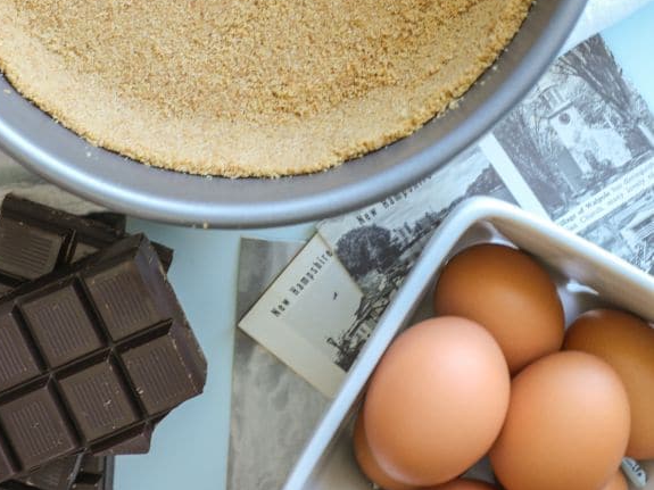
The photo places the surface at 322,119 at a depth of 535 mm.
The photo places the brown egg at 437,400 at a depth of 509 mm.
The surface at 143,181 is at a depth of 516 mm.
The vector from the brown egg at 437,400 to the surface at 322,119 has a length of 99 mm.
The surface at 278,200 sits 505 mm from the camera.
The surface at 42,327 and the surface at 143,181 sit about 73 mm from each other.
